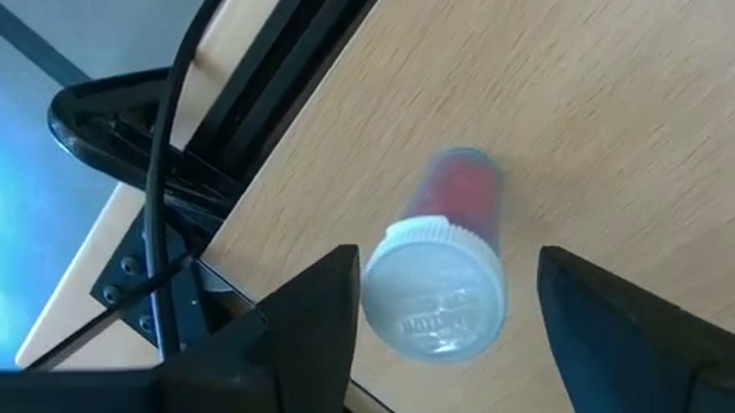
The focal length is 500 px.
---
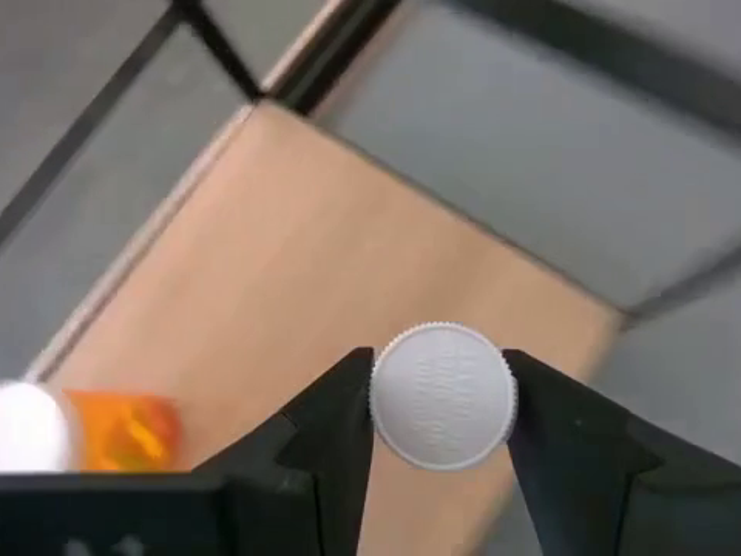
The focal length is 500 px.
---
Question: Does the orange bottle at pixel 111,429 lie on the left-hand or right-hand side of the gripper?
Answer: Left

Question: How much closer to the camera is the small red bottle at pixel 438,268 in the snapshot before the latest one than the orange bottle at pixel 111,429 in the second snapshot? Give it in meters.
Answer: 0.093m

